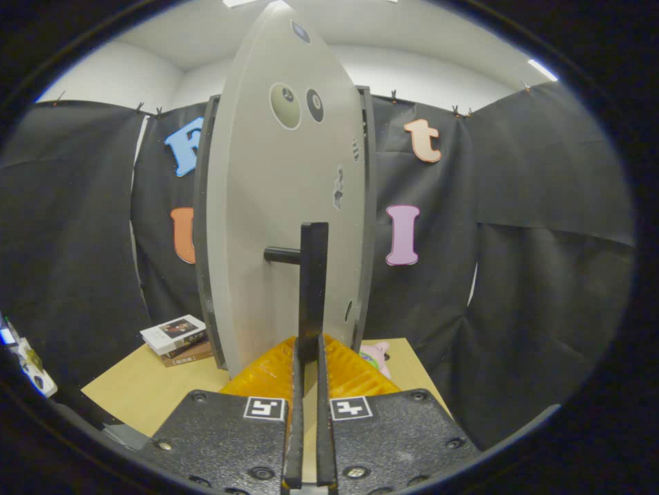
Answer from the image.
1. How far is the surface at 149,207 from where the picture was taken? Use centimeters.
Approximately 86.3cm
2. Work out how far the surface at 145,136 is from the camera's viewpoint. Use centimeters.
Approximately 79.6cm
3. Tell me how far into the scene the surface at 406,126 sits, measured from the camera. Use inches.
Approximately 36.8in
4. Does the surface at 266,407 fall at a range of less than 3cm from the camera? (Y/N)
N
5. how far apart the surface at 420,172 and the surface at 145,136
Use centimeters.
Approximately 159.3cm
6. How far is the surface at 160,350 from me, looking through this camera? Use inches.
Approximately 19.9in
